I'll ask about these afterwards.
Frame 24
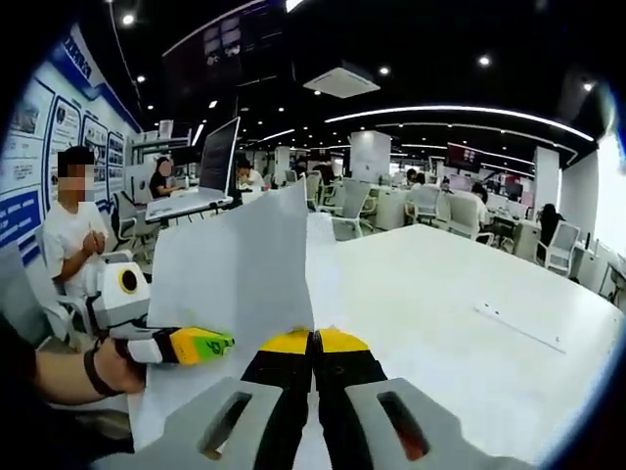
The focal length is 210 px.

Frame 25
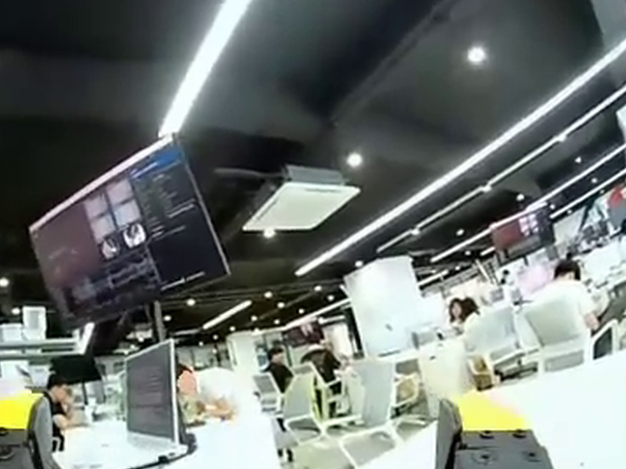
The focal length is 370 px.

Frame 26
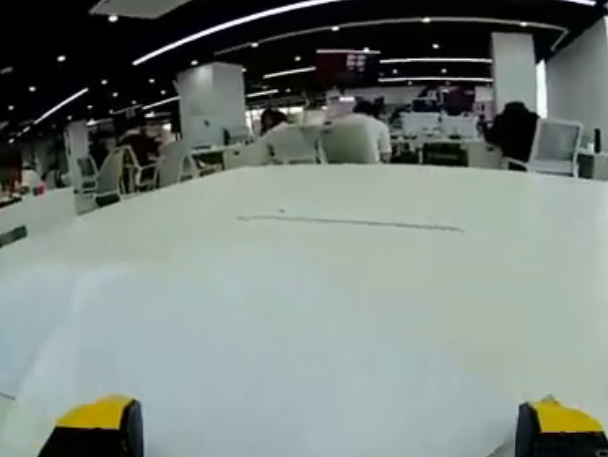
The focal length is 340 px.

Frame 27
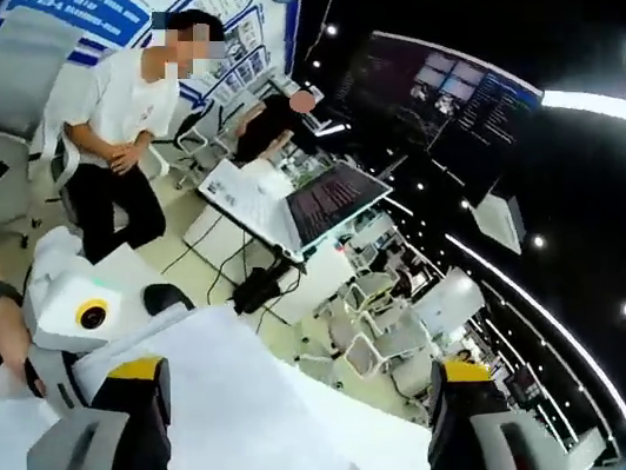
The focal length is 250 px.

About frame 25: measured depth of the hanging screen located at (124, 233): 0.83 metres.
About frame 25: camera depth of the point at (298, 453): 2.55 metres.
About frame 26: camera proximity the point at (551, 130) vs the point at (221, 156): The point at (551, 130).
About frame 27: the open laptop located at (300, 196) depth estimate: 0.75 metres.
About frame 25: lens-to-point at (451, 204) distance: 5.46 metres.
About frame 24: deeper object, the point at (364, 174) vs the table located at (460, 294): The point at (364, 174).
